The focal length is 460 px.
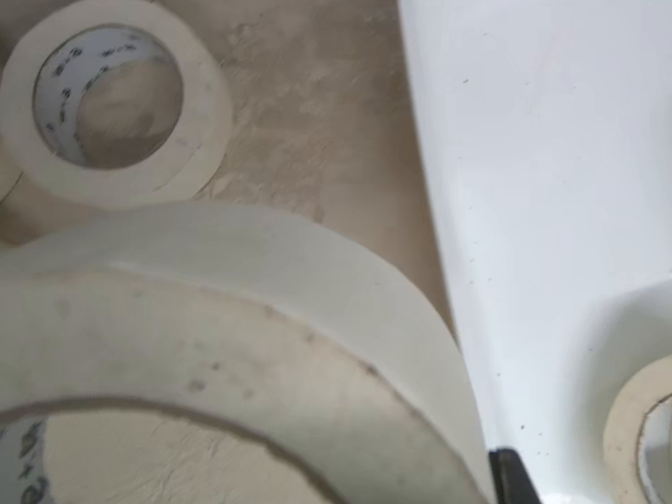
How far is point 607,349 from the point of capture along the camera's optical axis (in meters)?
0.276

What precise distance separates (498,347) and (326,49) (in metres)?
0.218

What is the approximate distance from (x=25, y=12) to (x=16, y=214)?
123 mm

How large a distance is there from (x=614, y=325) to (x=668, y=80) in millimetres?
172

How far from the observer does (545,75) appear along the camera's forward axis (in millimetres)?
293

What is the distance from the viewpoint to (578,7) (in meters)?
0.294

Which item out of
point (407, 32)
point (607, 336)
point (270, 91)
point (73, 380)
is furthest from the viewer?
point (270, 91)

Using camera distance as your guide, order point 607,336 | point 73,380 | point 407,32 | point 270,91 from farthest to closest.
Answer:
point 270,91 → point 607,336 → point 407,32 → point 73,380

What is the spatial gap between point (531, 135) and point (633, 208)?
0.278 feet

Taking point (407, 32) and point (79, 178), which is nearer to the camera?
point (407, 32)

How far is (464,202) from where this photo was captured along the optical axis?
0.293 meters

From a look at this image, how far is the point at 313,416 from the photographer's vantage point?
0.205ft

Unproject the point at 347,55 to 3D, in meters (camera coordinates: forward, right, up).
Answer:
(0.317, 0.009, 0.127)

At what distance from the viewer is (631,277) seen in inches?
10.92

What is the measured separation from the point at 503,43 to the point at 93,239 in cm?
30.1

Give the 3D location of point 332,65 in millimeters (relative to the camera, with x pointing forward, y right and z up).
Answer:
(317, -1, 119)

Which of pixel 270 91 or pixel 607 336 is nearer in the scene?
pixel 607 336

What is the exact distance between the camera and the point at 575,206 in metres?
0.285

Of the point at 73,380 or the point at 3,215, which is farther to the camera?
the point at 3,215

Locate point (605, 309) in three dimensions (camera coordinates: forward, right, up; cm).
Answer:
(27.8, 17.6, -3.7)

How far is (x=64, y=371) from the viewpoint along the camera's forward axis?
2.59 inches

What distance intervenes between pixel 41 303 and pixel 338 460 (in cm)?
3.9

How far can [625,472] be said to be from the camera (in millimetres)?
239
